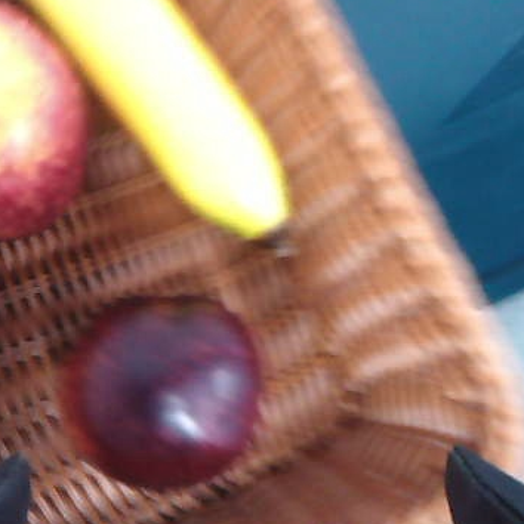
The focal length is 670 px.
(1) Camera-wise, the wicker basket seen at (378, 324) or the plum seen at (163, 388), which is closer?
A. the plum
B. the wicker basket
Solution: A
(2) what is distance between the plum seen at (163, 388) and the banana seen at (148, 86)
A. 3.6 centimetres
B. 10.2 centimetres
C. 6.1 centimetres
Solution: B
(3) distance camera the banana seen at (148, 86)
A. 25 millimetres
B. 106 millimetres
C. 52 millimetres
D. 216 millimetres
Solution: D
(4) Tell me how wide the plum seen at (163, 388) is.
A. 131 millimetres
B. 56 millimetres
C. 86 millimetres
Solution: B
